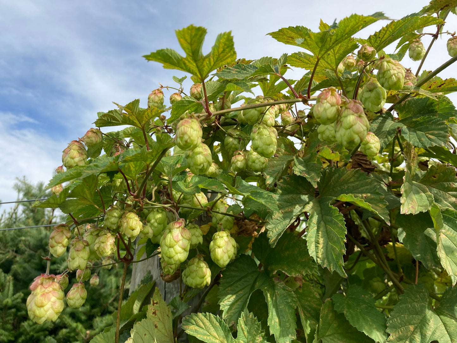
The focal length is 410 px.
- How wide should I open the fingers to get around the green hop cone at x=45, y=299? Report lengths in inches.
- about 1.2 inches
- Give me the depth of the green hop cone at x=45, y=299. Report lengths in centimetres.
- about 33.7 centimetres
